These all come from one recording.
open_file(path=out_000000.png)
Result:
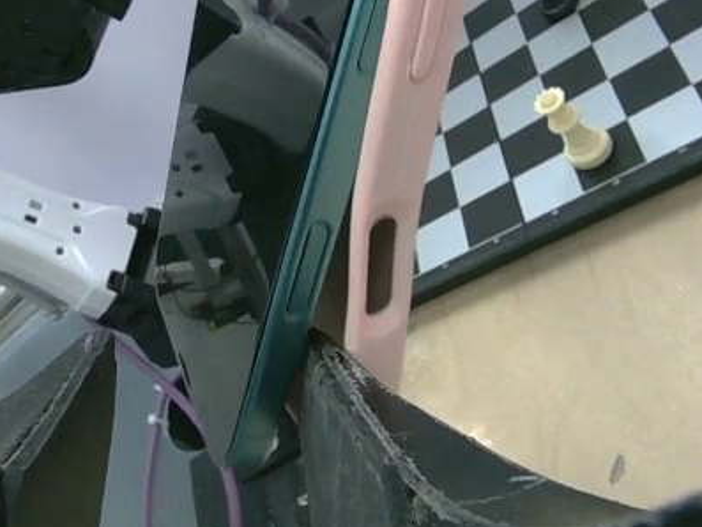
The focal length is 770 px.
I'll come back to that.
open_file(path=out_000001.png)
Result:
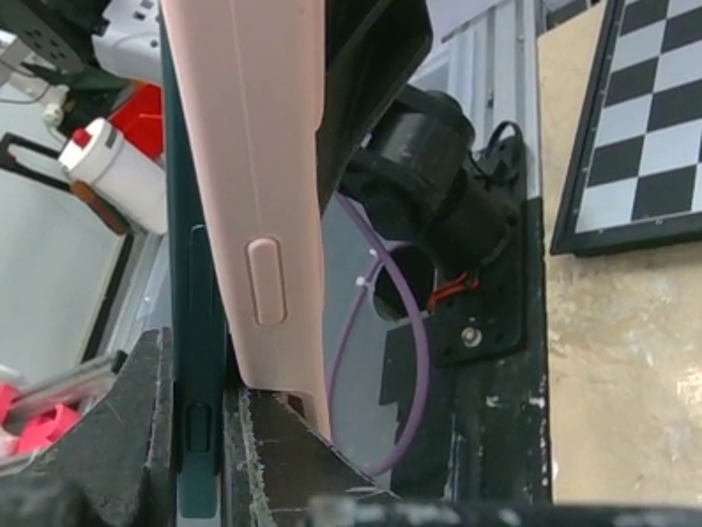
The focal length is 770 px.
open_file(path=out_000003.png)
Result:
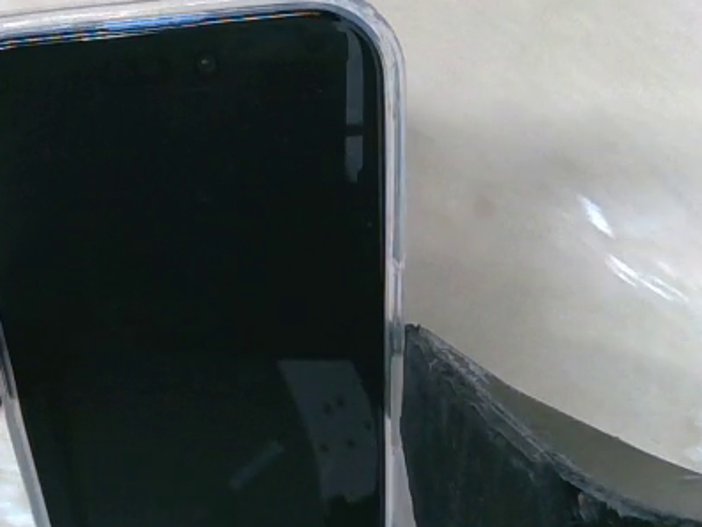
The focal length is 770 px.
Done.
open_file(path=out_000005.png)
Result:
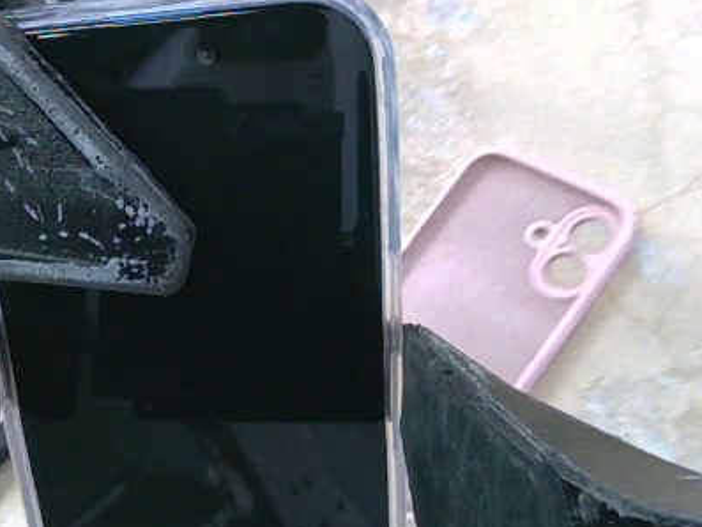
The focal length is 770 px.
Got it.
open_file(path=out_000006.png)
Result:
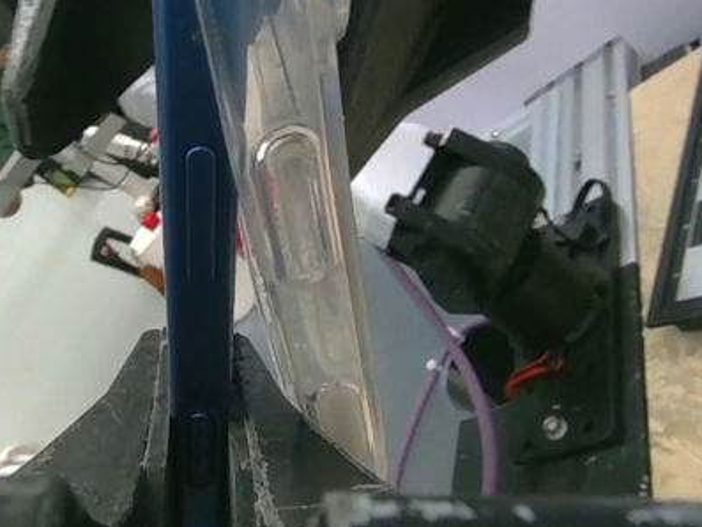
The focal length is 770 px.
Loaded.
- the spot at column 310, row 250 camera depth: 0.094 metres
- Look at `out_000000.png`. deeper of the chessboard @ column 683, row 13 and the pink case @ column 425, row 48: The chessboard
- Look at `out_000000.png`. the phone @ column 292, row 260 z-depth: 0.119 metres
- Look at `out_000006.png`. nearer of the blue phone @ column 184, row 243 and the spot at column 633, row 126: The blue phone @ column 184, row 243
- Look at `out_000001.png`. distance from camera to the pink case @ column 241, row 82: 0.072 metres
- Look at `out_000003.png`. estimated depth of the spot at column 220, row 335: 0.130 metres
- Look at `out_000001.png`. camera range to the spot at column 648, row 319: 0.488 metres
